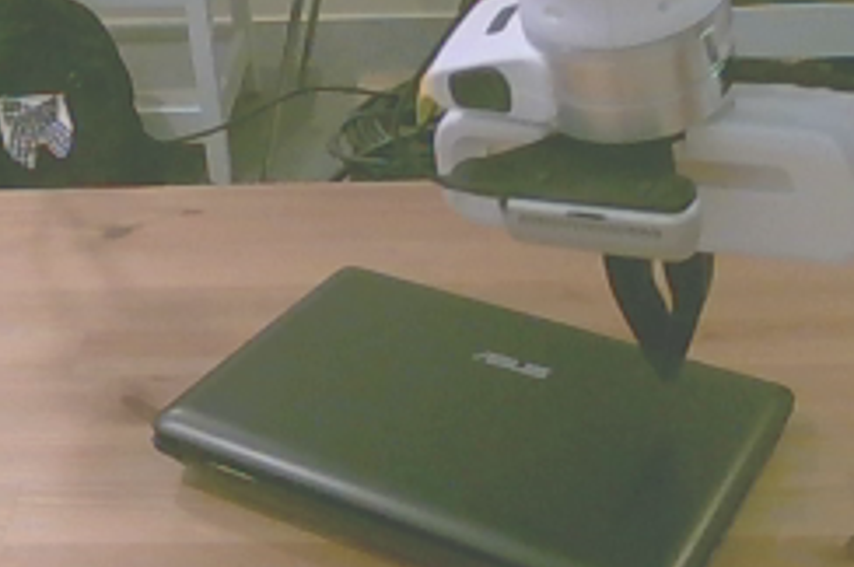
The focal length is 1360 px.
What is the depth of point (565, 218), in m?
0.633
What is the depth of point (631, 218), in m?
0.617
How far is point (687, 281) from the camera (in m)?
0.638
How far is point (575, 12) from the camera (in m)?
0.526
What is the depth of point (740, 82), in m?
0.560
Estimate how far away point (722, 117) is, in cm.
56.3
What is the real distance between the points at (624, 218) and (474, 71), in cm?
10.0
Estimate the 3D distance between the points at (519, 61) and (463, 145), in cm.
7.3
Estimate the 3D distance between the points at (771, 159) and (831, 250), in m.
0.051
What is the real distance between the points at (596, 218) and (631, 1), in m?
0.132
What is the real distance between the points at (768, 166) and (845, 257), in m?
0.054
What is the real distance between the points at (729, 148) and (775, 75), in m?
0.036
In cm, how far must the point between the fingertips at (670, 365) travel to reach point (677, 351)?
2.6
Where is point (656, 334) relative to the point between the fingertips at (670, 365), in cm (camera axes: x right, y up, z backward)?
-1.1, 1.7, 2.5
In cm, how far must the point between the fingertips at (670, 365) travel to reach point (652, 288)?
5.8
